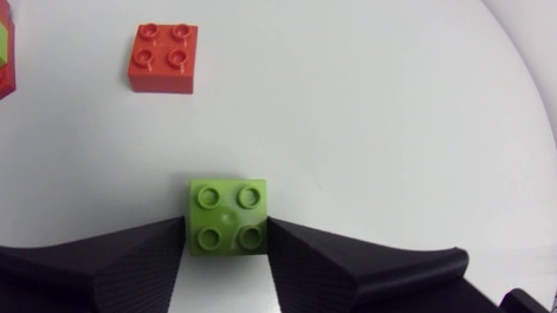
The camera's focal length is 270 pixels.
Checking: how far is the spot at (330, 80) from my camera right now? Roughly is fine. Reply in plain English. The z-distance from the camera to the spot at (330, 80) is 16 cm.
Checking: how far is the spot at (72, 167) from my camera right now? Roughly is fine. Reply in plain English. The z-distance from the camera to the spot at (72, 167) is 10 cm.
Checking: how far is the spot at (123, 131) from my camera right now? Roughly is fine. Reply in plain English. The z-distance from the camera to the spot at (123, 131) is 11 cm.
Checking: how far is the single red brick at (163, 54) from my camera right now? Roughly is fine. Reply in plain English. The z-distance from the camera to the single red brick at (163, 54) is 11 cm.
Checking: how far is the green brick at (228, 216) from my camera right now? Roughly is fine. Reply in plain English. The z-distance from the camera to the green brick at (228, 216) is 10 cm.
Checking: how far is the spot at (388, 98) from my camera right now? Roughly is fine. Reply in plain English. The z-distance from the camera to the spot at (388, 98) is 17 cm.
